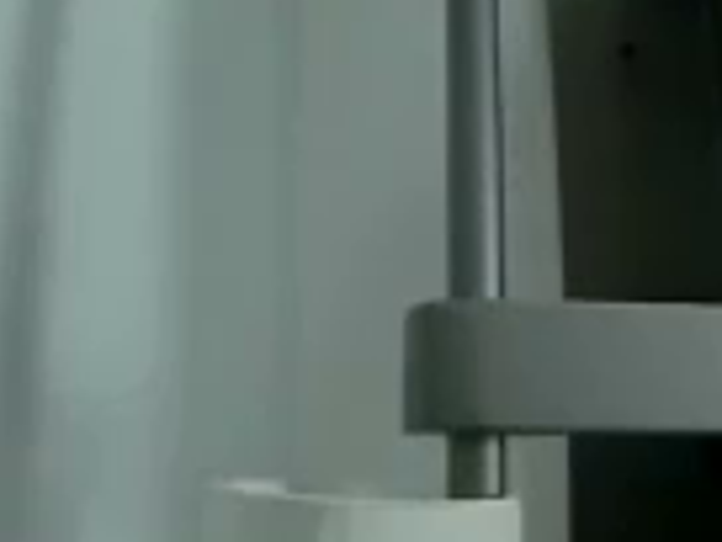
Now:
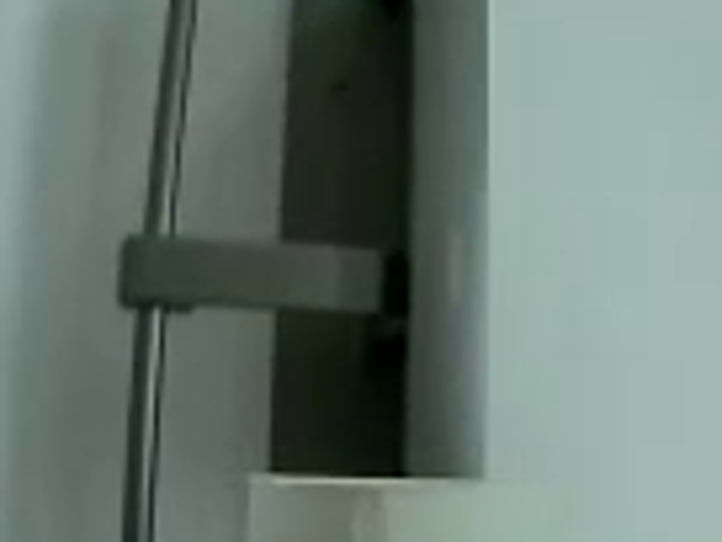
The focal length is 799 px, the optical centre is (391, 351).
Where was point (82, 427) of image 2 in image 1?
out of view
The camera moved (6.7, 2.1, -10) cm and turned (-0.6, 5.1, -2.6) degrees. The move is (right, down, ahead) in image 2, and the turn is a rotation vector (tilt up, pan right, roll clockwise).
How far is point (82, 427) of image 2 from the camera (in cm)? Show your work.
Same point in image 1: out of view, so can't triangulate
Depth by eye ≈ 27.3 cm
